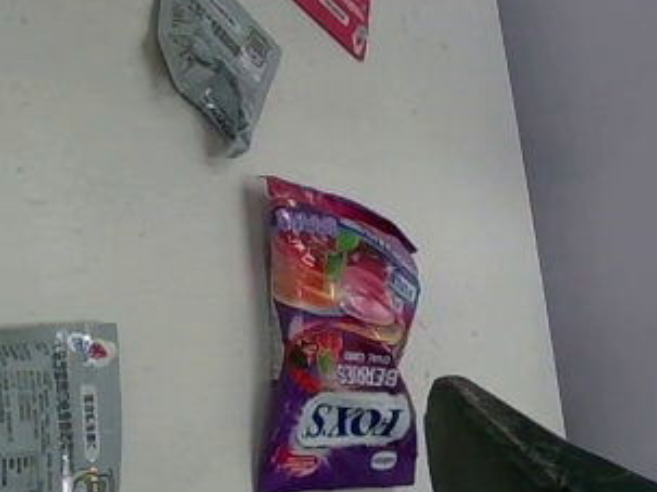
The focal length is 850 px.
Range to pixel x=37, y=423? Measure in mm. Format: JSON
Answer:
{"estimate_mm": 328}
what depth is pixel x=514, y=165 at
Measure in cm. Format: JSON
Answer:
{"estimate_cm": 79}
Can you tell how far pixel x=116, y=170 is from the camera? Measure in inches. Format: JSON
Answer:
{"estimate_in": 16}
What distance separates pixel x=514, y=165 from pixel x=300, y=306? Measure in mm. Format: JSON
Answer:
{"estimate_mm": 398}
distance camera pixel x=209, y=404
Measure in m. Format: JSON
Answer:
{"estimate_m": 0.42}
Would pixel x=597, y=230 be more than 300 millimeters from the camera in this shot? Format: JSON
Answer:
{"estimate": true}
